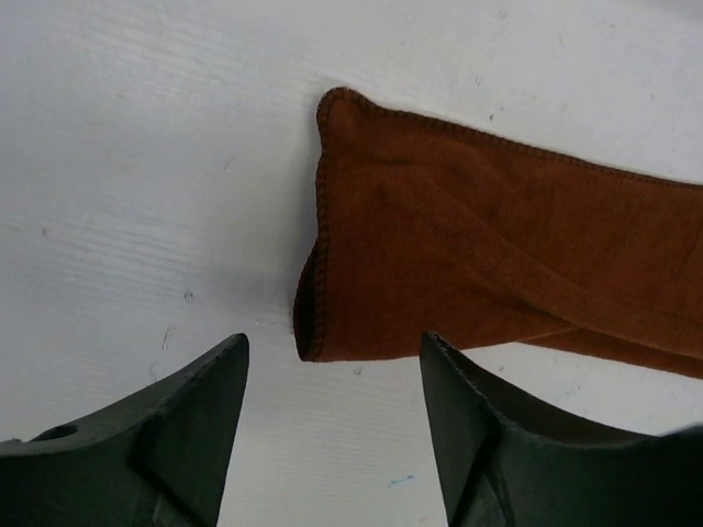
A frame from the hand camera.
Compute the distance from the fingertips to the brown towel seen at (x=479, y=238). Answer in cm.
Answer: 10.3 cm.
